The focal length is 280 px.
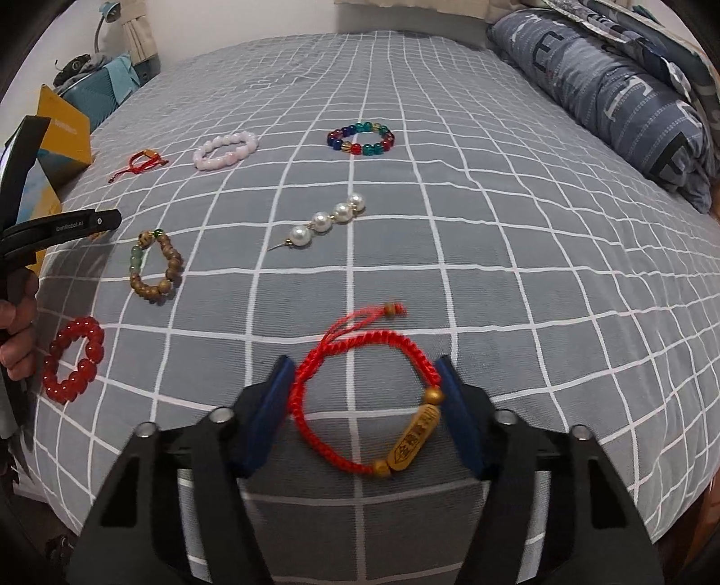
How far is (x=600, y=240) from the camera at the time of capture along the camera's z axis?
171 millimetres

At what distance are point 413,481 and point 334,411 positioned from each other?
0.043 metres

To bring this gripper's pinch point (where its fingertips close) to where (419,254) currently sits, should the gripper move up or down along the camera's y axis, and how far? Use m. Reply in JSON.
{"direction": "up", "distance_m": 0.058}

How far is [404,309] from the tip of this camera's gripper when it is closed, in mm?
33

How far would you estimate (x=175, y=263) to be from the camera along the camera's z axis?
0.444 ft

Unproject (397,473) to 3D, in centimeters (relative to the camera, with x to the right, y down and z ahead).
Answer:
(1.1, 6.8, 8.9)

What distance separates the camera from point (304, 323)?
0.125 m

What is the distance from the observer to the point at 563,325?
12.8 centimetres

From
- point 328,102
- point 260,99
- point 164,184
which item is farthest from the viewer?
point 260,99

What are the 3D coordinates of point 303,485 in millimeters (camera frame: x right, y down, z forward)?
(-24, 73, 85)

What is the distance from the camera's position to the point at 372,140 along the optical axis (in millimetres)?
236

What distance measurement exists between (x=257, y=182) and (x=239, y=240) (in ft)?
0.202

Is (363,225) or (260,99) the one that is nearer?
(363,225)

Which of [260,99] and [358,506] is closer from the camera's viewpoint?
[358,506]

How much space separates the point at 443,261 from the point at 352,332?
0.065 meters

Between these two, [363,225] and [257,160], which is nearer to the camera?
[363,225]

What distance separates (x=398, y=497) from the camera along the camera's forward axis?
8.3cm

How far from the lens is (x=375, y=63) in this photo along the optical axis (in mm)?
529

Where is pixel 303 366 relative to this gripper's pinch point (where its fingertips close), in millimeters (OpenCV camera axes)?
(-28, -6, -17)

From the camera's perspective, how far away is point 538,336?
125 millimetres

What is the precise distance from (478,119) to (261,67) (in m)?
0.655

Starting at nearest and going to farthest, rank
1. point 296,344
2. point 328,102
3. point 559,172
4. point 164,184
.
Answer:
point 296,344
point 164,184
point 559,172
point 328,102

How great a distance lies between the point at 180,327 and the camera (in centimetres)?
12.2

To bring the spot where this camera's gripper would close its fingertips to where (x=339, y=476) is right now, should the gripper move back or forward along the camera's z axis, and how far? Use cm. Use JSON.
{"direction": "back", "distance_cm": 4.1}

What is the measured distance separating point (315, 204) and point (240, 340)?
99 millimetres

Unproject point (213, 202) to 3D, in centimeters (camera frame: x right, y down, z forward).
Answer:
(-11.4, -6.7, 17.5)

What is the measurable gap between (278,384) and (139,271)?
143mm
